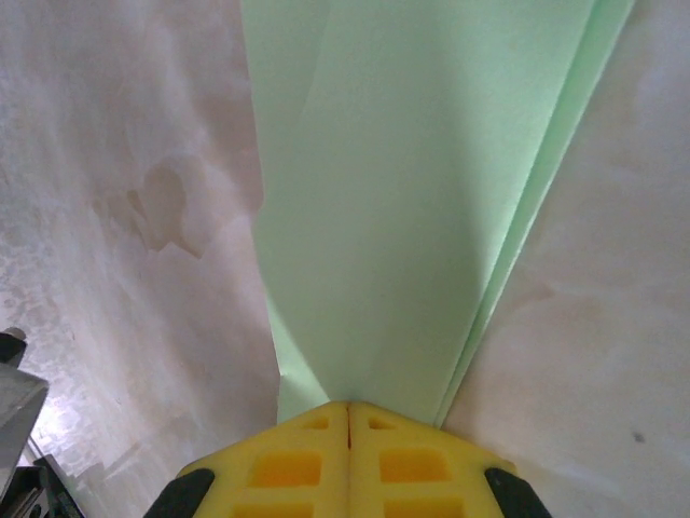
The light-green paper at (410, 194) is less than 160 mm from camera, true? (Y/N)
Y
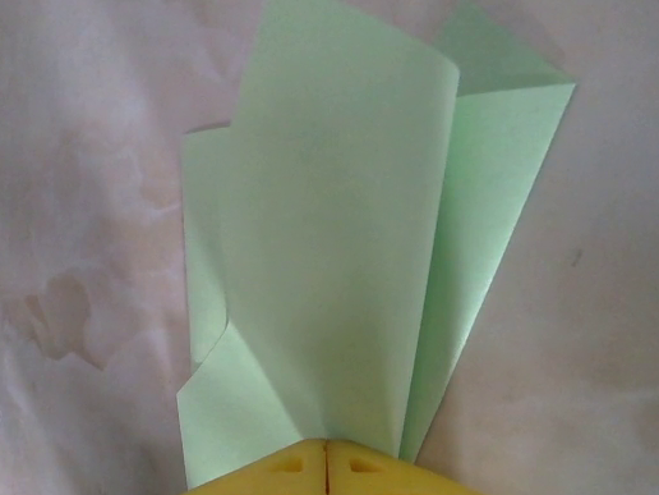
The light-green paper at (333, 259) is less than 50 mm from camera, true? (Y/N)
N
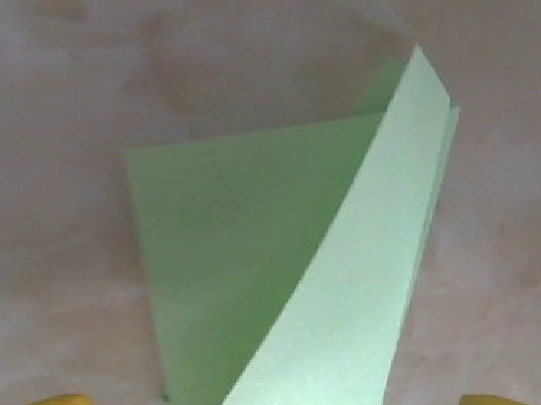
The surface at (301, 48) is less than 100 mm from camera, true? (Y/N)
N
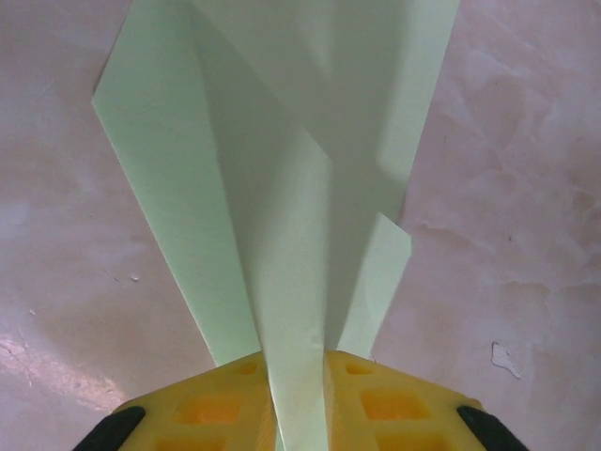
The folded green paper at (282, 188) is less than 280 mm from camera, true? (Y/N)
Y
